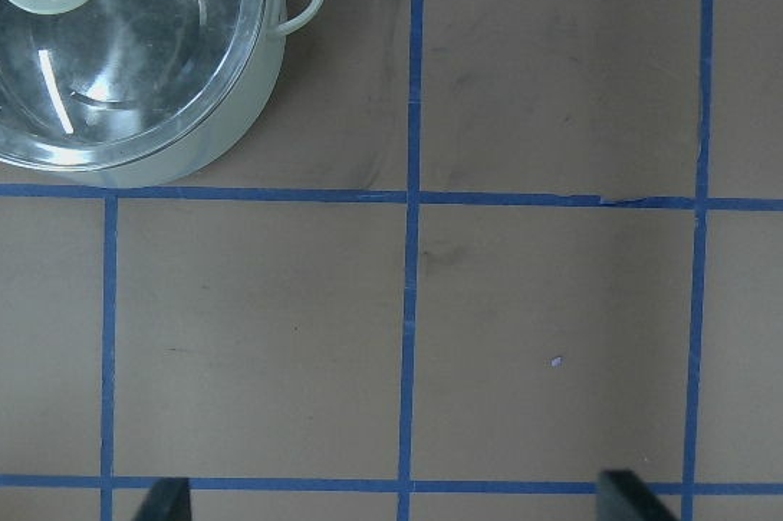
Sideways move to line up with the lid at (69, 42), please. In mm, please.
204 millimeters to the left
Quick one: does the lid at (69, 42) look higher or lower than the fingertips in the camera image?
higher
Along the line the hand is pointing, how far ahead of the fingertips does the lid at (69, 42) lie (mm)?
326 millimeters
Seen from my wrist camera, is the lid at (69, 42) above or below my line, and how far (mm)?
171 millimeters up
